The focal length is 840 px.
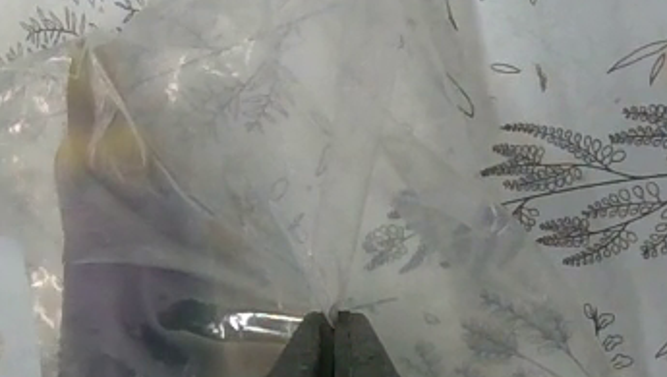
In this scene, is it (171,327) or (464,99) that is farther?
(171,327)

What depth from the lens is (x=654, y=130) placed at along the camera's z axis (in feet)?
0.607

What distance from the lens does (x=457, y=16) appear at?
0.205 metres

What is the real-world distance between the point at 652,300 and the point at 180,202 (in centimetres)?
13.5

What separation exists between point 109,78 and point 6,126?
0.175ft

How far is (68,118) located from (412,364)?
5.38 inches

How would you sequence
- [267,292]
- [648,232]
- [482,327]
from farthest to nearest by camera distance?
[267,292] → [482,327] → [648,232]

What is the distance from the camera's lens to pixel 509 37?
19.9cm

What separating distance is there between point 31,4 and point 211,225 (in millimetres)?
101

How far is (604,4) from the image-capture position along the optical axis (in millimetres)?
187

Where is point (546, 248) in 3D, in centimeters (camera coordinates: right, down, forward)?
(5.1, 1.5, 20.1)

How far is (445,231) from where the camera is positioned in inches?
8.41

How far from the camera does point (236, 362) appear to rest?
0.252 meters

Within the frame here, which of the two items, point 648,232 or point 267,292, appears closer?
point 648,232

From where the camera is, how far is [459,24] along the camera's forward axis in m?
0.205

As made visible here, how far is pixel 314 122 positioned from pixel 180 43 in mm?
50

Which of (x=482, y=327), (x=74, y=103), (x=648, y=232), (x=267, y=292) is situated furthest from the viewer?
(x=74, y=103)

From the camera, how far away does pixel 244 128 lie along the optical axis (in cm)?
23.8

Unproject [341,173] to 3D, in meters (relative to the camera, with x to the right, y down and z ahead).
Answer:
(0.002, -0.004, 0.224)

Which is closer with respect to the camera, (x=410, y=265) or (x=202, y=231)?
(x=410, y=265)

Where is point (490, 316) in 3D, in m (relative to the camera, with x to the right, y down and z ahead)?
(0.040, 0.032, 0.211)

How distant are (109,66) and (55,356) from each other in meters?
0.108

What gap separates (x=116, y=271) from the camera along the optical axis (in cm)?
26.7
